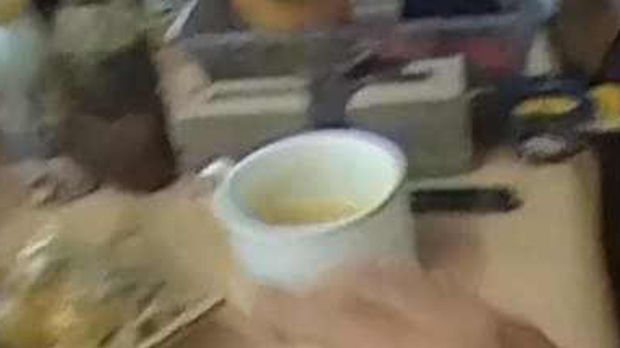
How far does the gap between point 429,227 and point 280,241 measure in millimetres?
109

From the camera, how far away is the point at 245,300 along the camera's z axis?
0.297 metres

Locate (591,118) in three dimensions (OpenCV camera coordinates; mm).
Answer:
(170, -33, 580)

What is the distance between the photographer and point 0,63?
566 millimetres

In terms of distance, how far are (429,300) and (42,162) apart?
342 mm

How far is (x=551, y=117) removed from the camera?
58.6cm

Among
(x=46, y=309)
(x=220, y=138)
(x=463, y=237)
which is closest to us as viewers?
(x=46, y=309)

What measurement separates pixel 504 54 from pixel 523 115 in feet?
0.167

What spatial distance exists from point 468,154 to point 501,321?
10.39 inches

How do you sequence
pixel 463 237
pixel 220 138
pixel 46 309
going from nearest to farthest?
pixel 46 309 < pixel 463 237 < pixel 220 138

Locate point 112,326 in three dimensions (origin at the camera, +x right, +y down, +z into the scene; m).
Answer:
(-0.081, 0.064, 0.428)

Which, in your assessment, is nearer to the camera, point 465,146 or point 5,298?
point 5,298

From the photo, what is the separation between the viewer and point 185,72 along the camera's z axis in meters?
0.660

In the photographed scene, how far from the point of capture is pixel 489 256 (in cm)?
51.3

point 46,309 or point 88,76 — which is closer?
point 46,309

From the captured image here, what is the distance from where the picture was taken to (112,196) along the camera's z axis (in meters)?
0.598

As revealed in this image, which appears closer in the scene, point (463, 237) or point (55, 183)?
point (463, 237)

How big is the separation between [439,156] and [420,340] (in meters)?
0.276

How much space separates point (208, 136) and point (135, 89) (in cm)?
4.7

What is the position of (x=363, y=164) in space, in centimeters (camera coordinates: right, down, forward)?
(2.6, -0.5, 48.6)

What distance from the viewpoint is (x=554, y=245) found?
0.515 meters

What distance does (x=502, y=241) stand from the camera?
517 mm

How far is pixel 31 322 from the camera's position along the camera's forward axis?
1.406 ft
